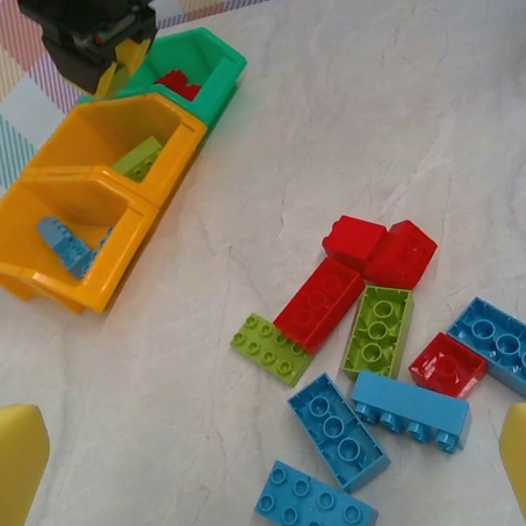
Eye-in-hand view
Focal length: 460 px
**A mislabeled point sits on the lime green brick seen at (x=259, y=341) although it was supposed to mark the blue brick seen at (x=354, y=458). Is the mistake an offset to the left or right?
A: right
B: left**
B

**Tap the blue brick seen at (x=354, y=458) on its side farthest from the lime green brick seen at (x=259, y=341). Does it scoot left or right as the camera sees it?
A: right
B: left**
B

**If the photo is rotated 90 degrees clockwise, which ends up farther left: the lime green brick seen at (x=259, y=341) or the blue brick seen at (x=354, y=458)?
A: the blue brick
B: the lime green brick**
A

